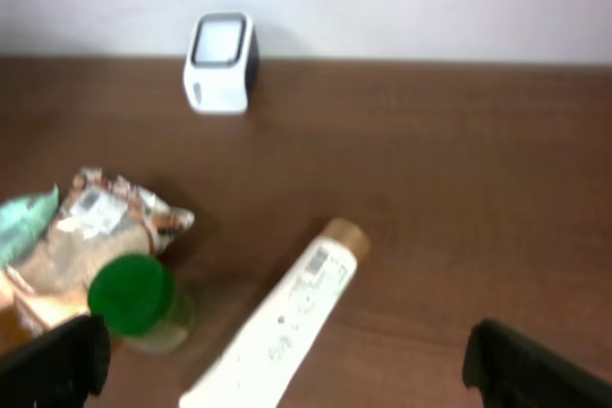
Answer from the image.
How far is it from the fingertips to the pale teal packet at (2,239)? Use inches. 17.4
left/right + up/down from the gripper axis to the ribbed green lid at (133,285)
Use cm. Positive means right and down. (-12.4, 11.6)
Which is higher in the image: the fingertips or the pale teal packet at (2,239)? the pale teal packet at (2,239)
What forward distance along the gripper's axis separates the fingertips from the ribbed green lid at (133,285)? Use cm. 17.4
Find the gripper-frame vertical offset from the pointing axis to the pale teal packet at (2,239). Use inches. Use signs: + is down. 5.4
